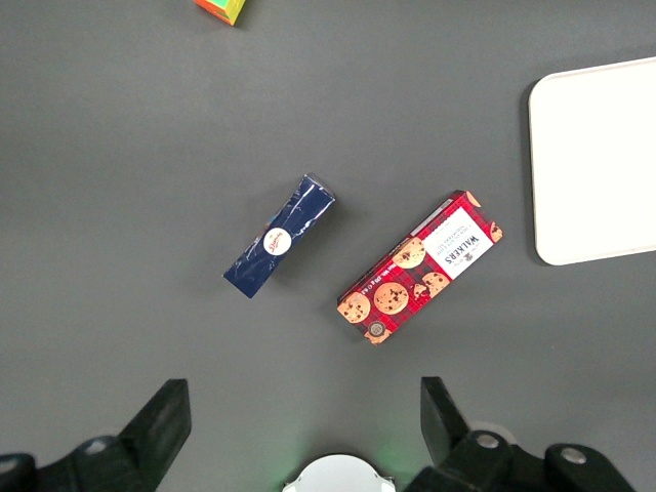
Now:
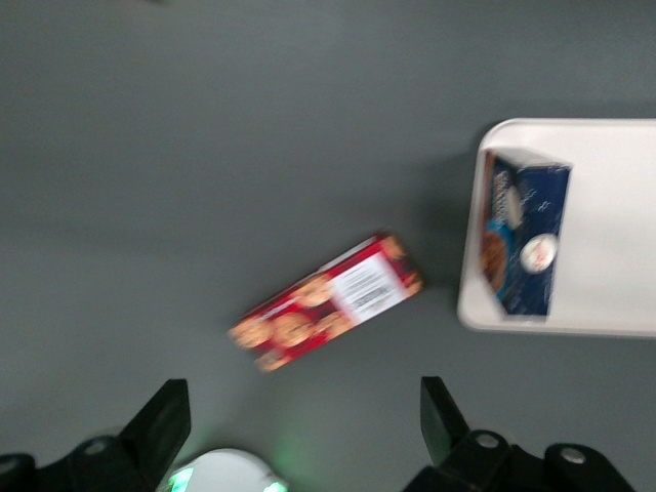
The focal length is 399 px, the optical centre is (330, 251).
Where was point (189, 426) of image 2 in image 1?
on the gripper
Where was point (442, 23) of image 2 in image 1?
out of view
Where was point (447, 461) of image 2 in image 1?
on the gripper
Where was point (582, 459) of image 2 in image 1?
on the gripper
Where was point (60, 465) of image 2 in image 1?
on the gripper
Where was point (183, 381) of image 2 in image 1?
on the gripper
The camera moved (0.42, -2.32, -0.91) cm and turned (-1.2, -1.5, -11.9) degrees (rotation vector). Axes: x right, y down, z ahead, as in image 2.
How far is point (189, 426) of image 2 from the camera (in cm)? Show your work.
In image 1: it moves with the camera, so can't triangulate
Depth ≈ 14.9 cm
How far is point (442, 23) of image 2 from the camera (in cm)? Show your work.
In image 1: out of view, so can't triangulate
Depth ≈ 37.9 cm
